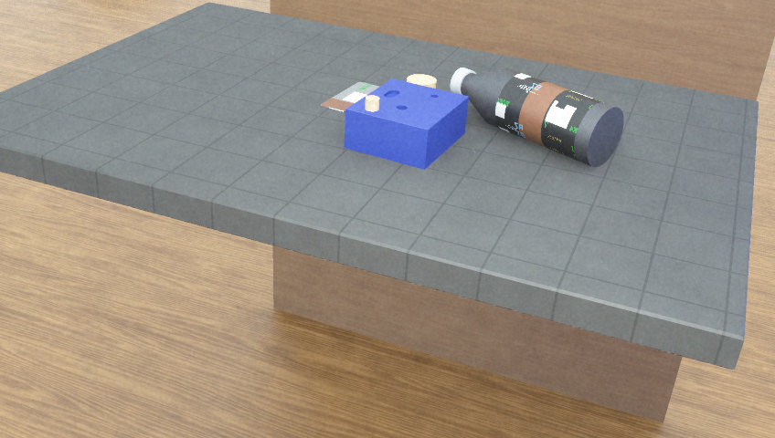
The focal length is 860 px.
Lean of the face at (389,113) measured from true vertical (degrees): 90
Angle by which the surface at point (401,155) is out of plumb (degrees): 0
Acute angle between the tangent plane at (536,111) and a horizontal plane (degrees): 66
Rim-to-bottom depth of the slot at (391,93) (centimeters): 0.3
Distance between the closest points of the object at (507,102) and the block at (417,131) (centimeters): 1.7
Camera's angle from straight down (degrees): 60
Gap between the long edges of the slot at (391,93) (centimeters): 1.1
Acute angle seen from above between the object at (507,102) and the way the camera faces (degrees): 47
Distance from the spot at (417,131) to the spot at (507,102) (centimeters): 11.6
